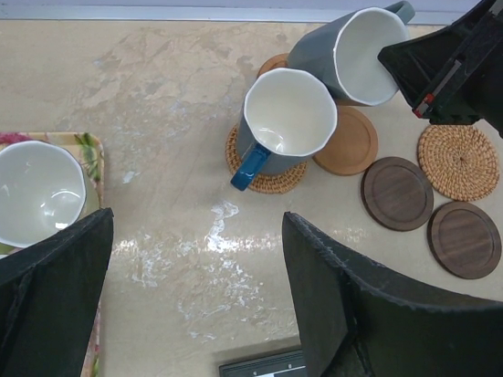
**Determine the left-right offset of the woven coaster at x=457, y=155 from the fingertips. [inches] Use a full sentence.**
The lateral offset of the woven coaster at x=457, y=155 from the gripper fingertips is 12.4 in right.

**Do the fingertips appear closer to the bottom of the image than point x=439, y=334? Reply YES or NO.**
NO.

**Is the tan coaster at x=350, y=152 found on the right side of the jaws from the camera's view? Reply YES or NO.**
YES.

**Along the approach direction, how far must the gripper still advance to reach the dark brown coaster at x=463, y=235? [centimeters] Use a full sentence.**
Measured along the approach axis, the fingertips are short of the dark brown coaster at x=463, y=235 by 12.9 cm.

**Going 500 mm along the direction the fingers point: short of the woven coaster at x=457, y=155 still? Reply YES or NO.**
NO.

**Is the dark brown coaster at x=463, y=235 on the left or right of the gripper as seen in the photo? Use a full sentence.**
With respect to the fingers, the dark brown coaster at x=463, y=235 is located on the right.

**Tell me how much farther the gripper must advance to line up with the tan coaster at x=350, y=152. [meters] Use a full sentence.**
The fingertips would come level with the tan coaster at x=350, y=152 after a forward move of 0.211 m.

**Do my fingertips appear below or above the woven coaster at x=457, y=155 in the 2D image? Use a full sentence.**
In the 2D image, the fingertips are below the woven coaster at x=457, y=155.

